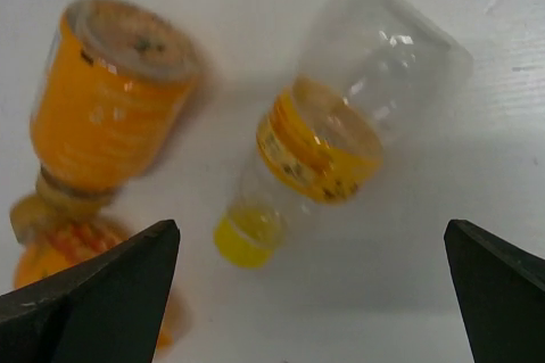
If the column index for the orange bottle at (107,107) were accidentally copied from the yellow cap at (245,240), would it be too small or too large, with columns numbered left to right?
too large
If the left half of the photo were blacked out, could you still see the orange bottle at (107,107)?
no
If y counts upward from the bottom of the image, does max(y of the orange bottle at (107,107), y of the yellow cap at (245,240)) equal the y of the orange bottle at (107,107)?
yes
